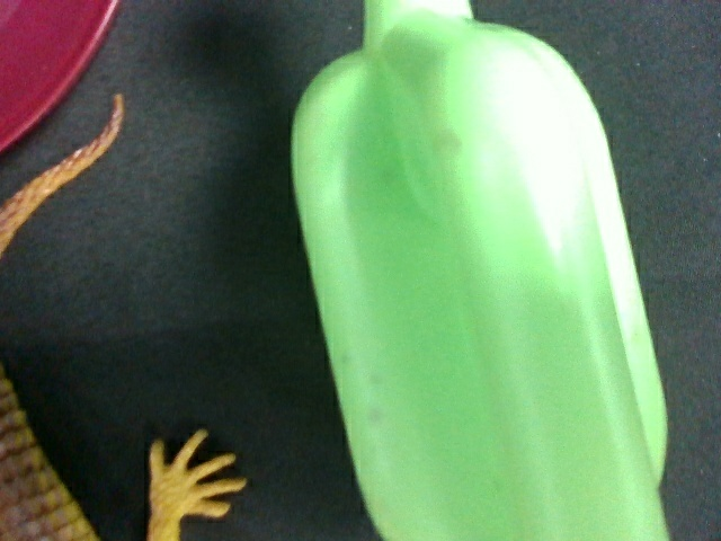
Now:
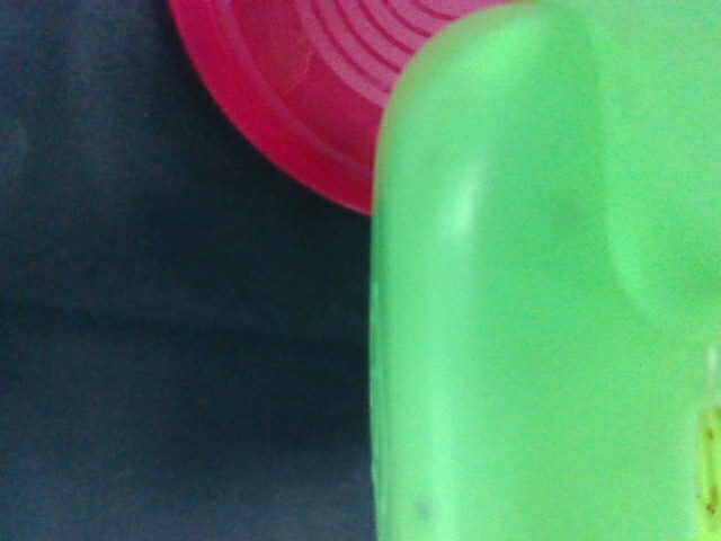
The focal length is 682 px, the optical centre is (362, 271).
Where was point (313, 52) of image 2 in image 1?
out of view
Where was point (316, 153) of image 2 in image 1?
out of view
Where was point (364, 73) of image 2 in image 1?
out of view
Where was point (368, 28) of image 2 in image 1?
out of view
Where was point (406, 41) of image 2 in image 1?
out of view
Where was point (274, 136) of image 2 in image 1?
out of view
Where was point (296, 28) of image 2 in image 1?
out of view
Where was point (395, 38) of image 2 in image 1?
out of view
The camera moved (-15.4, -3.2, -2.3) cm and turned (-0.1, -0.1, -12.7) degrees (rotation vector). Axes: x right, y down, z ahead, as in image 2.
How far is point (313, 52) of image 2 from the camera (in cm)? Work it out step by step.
In image 1: out of view, so can't triangulate
Depth ≈ 22.5 cm
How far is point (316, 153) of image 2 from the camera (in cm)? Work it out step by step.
In image 1: out of view, so can't triangulate
Depth ≈ 22.1 cm
